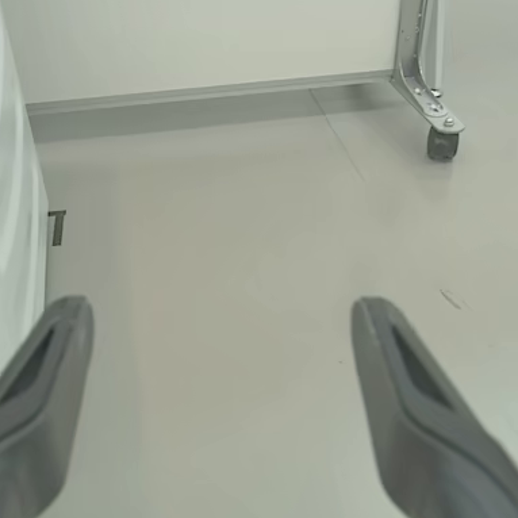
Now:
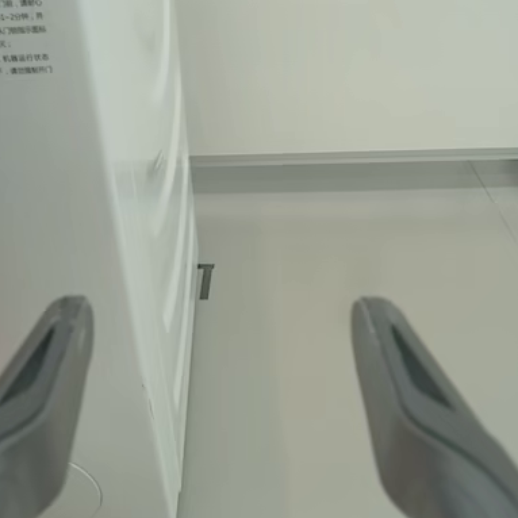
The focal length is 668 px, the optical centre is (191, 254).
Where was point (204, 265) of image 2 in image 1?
[55, 212]
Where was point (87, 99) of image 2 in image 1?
out of view
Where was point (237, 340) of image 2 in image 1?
[92, 280]
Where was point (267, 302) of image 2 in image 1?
[121, 241]
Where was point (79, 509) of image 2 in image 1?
out of view
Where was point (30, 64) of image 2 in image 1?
out of view
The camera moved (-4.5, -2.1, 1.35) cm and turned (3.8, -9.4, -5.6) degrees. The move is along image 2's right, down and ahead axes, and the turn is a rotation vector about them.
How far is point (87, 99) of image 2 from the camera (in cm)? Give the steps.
Same point in image 1: out of view, so can't triangulate
Depth: about 33.1 cm
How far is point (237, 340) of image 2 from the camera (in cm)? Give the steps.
Same point in image 1: (92, 280)
Lens distortion: small
Without the rotation = (92, 280) rotated by (-3.8, 9.4, 5.6) degrees = (198, 320)
Shift in x = 198 - 237 = -39 px
Pixels from centre = 198 - 191 = 7 px
Depth = (focal length * move right - pixels from centre * move ahead) / shift = (668 * (-4.5) - 7 * 1.35) / (-39) = (-3006 - 9.45) / (-39) = -3015.45 / (-39) = 77.3 cm
